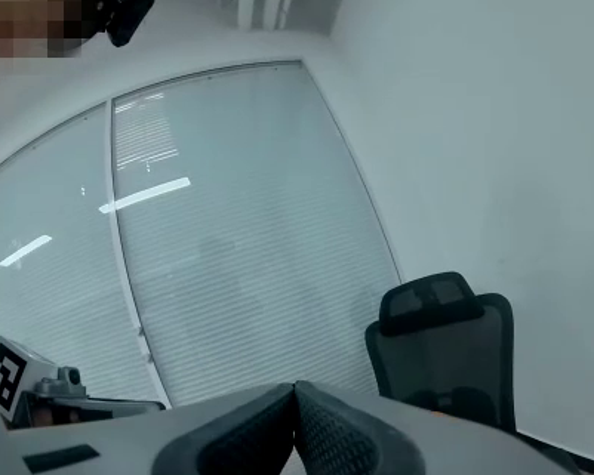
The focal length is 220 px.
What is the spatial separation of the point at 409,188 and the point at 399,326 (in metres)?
0.591

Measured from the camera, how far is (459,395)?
0.490 m

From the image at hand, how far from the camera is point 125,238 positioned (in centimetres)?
77.0

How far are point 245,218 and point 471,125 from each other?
93.4 cm

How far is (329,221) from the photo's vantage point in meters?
0.947

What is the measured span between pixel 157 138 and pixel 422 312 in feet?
4.307

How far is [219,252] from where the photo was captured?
0.825 metres

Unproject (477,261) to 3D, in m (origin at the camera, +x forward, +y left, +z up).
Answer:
(0.732, -0.707, -0.072)

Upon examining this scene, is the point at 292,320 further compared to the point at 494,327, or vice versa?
the point at 292,320

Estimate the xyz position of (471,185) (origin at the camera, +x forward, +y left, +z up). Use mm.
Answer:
(719, -652, 214)

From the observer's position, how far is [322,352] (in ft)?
2.573

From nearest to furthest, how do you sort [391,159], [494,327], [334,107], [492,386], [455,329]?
1. [492,386]
2. [494,327]
3. [455,329]
4. [391,159]
5. [334,107]

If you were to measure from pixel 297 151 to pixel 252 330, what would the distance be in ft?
2.601

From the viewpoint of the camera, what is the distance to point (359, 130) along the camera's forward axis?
1093 millimetres

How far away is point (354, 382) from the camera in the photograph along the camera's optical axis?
768mm

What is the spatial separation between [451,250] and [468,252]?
0.073 metres

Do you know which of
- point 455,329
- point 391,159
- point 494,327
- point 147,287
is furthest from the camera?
point 391,159

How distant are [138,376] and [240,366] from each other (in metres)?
0.401

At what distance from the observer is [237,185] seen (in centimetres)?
91.5

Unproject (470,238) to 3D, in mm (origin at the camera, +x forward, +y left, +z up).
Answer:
(748, -675, 13)

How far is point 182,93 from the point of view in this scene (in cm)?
101.2

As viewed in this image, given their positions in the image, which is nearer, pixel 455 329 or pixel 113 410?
pixel 113 410

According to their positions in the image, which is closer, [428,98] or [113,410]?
[113,410]
